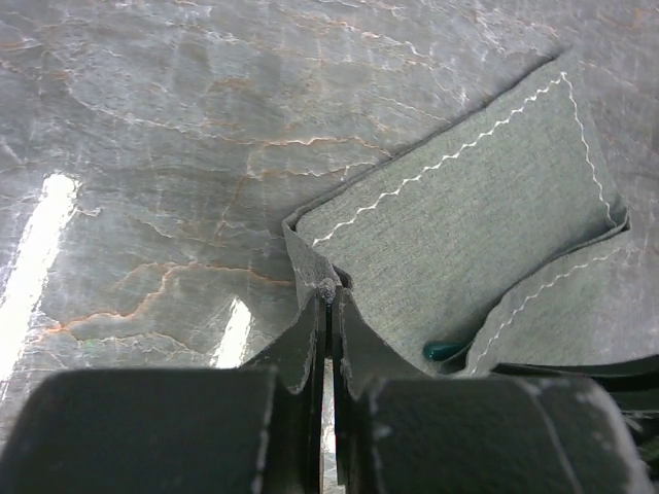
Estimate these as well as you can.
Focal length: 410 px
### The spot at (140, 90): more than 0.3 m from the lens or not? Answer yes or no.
no

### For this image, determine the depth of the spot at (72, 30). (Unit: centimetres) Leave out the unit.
20.7

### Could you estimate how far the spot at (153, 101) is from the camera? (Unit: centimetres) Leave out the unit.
22.7

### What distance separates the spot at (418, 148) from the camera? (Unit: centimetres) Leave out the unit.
30.8

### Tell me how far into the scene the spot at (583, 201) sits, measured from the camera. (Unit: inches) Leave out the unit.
16.3

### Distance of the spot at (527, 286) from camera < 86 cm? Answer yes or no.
yes

